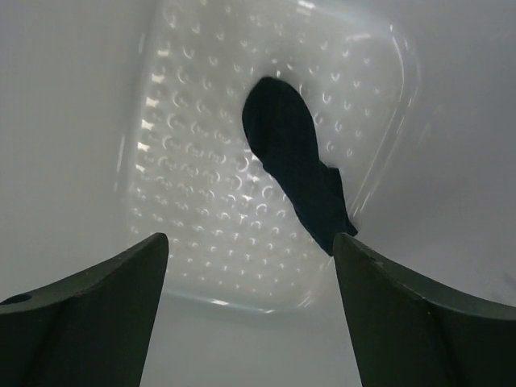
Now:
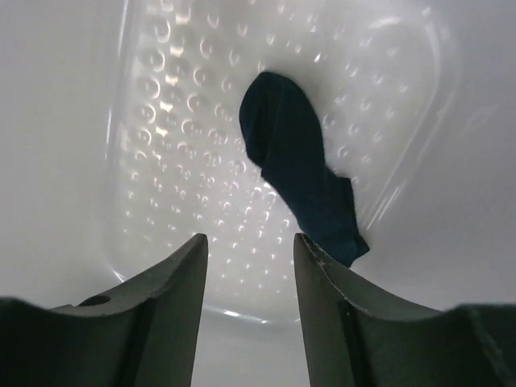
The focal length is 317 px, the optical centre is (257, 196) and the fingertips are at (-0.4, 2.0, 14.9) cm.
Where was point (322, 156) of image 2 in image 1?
[316, 150]
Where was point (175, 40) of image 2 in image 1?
[185, 52]
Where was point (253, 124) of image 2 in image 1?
[255, 123]
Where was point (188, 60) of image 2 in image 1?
[196, 69]
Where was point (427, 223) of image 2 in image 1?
[405, 206]
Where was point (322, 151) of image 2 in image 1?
[316, 146]
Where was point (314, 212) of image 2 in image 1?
[311, 201]
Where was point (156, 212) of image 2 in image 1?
[163, 209]
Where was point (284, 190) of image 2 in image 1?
[284, 182]
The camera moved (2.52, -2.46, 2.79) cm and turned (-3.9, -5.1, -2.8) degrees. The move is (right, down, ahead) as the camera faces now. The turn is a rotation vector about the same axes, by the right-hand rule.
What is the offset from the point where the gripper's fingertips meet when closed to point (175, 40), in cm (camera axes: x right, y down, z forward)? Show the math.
Match in image 1: (185, 52)
Lens distortion: small
Without the rotation = (185, 52) rotated by (3.9, 5.1, 2.8) degrees = (220, 25)
Shift in x = 220 − 175 = 45 px
Pixels from centre = 220 − 257 = -37 px
Depth = (focal length × move right − pixels from centre × move ahead) ÷ shift = (317 × 2.52 − (-37) × 2.79) ÷ 45 = (798.84 − (-103.23)) ÷ 45 = 902.07 ÷ 45 = 20.0 cm
Right of the camera = (x − centre x) × depth ÷ focal length = (175 − 257) × 20.0 ÷ 317 = -5.2 cm
Down from the camera = (y − centre y) × depth ÷ focal length = (40 − 196) × 20.0 ÷ 317 = -9.8 cm
From the fingertips = (right, down, depth) − fingertips = (-5.2, -9.8, 20.0) − (-0.4, 2.0, 14.9) = (-4.8, -11.8, 5.1) cm
Is that point where the fingertips would close? no
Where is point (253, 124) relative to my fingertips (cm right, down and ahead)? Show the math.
Match in image 1: (255, 123)
Lens distortion: small
Without the rotation = (255, 123) rotated by (3.9, 5.1, 2.8) degrees = (288, 100)
Shift in x = 288 − 253 = 35 px
Pixels from centre = 288 − 257 = 31 px
Depth = (focal length × move right − pixels from centre × move ahead) ÷ shift = (317 × 2.52 − 31 × 2.79) ÷ 35 = (798.84 − 86.49) ÷ 35 = 712.35 ÷ 35 = 20.4 cm
Right of the camera = (x − centre x) × depth ÷ focal length = (253 − 257) × 20.4 ÷ 317 = -0.3 cm
Down from the camera = (y − centre y) × depth ÷ focal length = (124 − 196) × 20.4 ÷ 317 = -4.6 cm
From the fingertips = (right, down, depth) − fingertips = (-0.3, -4.6, 20.4) − (-0.4, 2.0, 14.9) = (0.1, -6.6, 5.5) cm
Is that point where the fingertips would close? no
